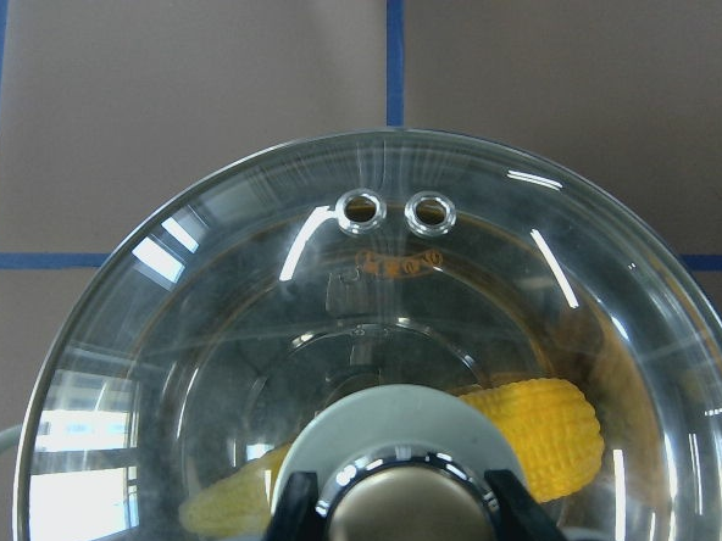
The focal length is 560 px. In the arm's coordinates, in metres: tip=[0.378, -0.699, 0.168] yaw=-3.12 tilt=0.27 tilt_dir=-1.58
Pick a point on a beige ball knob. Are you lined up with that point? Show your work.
Beige ball knob: at (404, 518)
Where the gripper would land: (400, 500)
Offset right in the image ~ -0.002 m
Offset up in the image ~ 0.002 m
Image right, in the arm's axes = (cos(yaw), sin(yaw)) = (cos(-3.12), sin(-3.12)) = (-1.000, -0.022)
Image up, in the arm's axes = (-sin(yaw), cos(yaw)) = (0.022, -1.000)
Move = offset right * image right + offset up * image up = -0.002 * (-1.000, -0.022) + 0.002 * (0.022, -1.000) = (0.002, -0.002) m
New position = tip + move = (0.378, -0.699) + (0.002, -0.002) = (0.380, -0.701) m
Length of the move = sqrt(0.002**2 + (-0.002)**2) = 0.003 m
Lined up (within 0.02 m)? 0.003 < 0.02, so yes
